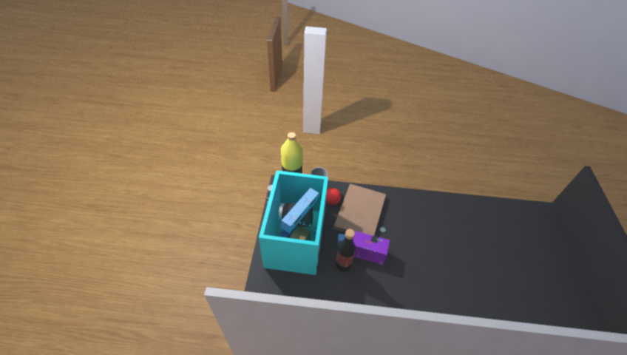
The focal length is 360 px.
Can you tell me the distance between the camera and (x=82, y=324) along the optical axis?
193.3 cm

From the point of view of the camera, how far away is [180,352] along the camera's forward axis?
186.0 centimetres

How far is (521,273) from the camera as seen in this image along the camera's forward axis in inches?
54.88

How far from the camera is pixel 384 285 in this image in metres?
1.344

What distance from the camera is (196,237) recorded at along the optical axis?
7.529ft

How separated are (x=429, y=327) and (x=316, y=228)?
676 mm

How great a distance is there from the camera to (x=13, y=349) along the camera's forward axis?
1843 millimetres

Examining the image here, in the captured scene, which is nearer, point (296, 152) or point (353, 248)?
point (353, 248)

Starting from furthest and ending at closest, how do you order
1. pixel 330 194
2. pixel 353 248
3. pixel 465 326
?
pixel 330 194, pixel 353 248, pixel 465 326

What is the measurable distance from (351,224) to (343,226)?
3.6cm

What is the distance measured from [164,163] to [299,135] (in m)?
1.051

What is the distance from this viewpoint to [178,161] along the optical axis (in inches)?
106.62

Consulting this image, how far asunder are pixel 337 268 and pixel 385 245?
201 millimetres

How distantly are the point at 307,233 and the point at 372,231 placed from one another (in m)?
0.267

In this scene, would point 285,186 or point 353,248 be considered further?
point 285,186

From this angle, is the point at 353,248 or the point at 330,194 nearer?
the point at 353,248

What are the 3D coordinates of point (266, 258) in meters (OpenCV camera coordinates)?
(-0.170, 0.293, 1.313)

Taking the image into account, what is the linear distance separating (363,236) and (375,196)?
0.257 meters

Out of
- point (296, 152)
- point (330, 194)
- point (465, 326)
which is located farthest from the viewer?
point (330, 194)

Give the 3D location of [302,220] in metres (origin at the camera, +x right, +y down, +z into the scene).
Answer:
(-0.043, 0.160, 1.363)

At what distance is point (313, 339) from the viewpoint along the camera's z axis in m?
1.062

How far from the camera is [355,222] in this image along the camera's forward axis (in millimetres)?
1487

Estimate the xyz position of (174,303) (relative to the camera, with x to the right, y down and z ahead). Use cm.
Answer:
(-77.3, 70.3, 202.1)
